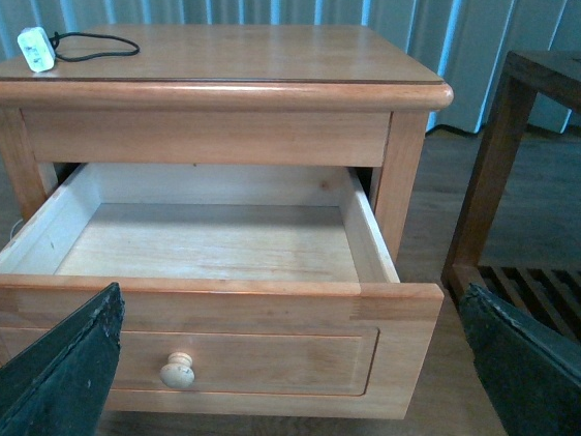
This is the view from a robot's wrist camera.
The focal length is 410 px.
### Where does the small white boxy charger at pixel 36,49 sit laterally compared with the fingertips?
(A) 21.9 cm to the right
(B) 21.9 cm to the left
B

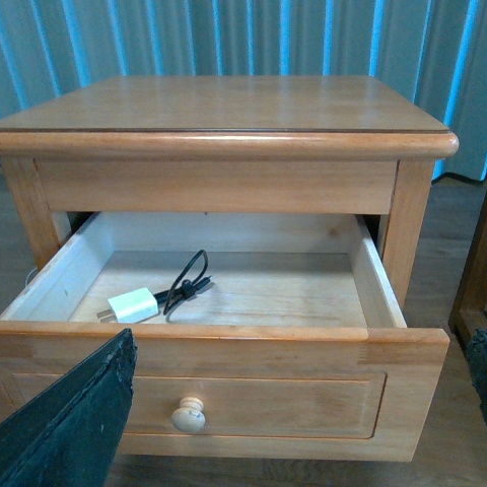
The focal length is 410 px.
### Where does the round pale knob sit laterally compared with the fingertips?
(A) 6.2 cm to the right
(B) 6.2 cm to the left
B

